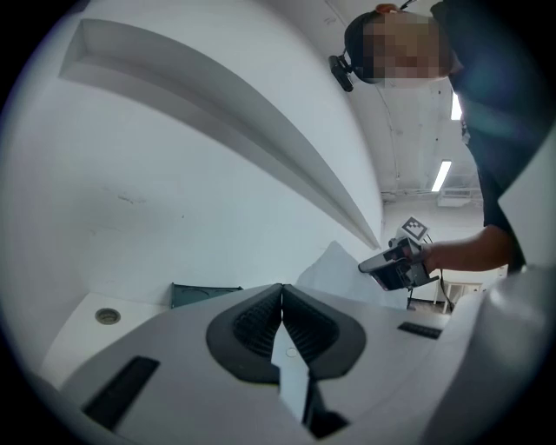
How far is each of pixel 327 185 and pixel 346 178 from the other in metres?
0.148

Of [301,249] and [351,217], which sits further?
[351,217]

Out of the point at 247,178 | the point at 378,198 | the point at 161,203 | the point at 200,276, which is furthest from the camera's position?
the point at 378,198

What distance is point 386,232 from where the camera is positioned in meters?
3.563

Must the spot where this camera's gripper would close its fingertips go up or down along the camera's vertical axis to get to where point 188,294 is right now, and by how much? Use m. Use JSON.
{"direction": "down", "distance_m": 0.155}

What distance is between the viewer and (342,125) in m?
0.899

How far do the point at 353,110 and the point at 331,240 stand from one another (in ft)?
6.040

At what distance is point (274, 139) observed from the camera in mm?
535

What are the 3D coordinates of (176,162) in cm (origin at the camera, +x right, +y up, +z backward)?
(-31.0, 17.5, -31.5)

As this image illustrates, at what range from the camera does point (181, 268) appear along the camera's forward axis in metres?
0.332

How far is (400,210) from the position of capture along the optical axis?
11.167 feet

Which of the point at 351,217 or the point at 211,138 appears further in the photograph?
the point at 351,217

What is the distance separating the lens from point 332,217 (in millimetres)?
1027

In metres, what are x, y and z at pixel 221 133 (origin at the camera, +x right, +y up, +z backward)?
(-0.214, 0.319, -0.401)

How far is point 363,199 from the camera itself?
125.3 centimetres

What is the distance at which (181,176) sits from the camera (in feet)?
1.078

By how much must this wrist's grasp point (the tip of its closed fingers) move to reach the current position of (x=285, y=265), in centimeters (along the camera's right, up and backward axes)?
(1.8, -17.2, -53.7)

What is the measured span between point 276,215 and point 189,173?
38.5 centimetres

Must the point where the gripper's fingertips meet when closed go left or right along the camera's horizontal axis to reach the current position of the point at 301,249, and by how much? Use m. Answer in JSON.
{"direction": "right", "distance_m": 0.117}

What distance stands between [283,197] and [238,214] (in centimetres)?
25.1

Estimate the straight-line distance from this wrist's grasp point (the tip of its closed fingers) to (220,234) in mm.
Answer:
378

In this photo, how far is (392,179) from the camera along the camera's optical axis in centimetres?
265.4

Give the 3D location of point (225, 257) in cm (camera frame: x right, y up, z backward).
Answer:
(-19.3, -12.9, -43.5)

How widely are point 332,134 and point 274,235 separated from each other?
2.342 ft

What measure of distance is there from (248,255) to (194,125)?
0.513 metres

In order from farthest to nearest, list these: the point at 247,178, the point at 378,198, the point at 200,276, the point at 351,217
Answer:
the point at 378,198, the point at 351,217, the point at 247,178, the point at 200,276

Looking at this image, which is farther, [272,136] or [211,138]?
[272,136]
